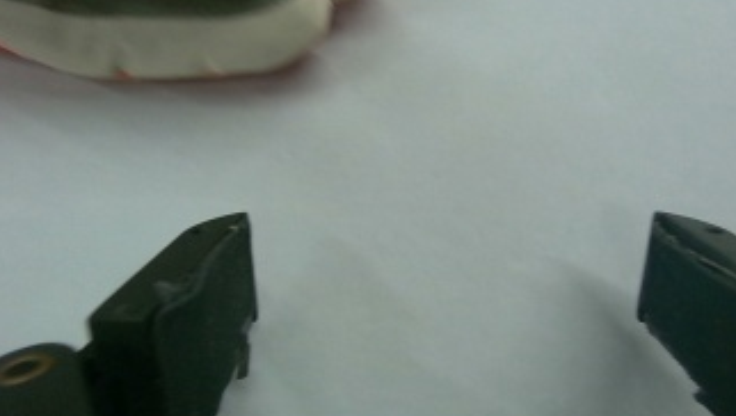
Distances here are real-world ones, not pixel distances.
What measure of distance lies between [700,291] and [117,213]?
130 mm

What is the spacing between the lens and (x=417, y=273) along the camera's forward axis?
122mm

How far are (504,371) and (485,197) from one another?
4.5 cm

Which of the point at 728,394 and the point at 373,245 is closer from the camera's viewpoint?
the point at 728,394

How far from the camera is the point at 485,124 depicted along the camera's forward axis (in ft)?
0.465

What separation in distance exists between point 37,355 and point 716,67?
0.613 feet

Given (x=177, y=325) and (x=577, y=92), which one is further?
(x=577, y=92)

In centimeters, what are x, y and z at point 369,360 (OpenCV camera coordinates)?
(0.0, 3.4, 11.3)

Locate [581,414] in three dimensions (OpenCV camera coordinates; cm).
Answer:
(4.8, 4.6, 10.6)

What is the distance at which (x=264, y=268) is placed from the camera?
0.406 ft

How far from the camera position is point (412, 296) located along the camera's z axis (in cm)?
11.9

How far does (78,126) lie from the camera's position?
144 millimetres

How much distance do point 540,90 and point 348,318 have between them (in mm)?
89

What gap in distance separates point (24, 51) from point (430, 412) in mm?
152

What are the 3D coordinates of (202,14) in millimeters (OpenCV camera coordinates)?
(-47, -55, 145)

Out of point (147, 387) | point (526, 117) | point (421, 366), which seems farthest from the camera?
point (526, 117)

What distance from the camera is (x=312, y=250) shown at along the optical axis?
0.125m

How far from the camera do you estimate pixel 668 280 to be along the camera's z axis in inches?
3.30

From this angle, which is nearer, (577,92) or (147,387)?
(147,387)

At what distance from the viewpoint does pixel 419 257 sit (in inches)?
4.87

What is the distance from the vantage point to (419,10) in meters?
0.165

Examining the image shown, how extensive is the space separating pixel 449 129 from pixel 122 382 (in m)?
0.104

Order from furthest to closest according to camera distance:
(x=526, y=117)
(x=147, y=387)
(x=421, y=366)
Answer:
(x=526, y=117), (x=421, y=366), (x=147, y=387)
